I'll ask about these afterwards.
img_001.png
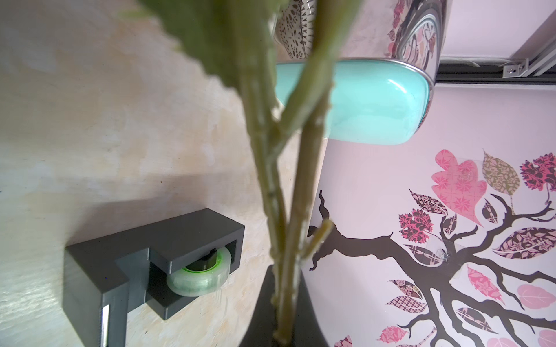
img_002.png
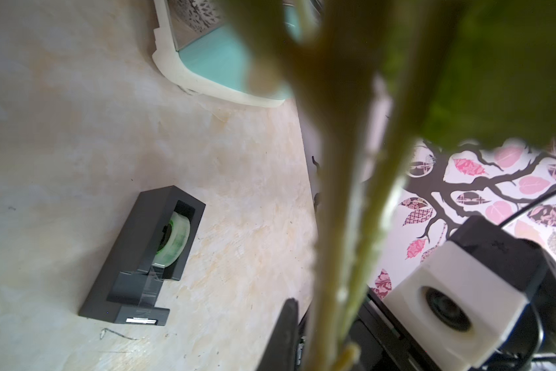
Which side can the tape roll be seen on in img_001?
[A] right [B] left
B
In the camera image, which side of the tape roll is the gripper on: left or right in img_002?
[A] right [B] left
A
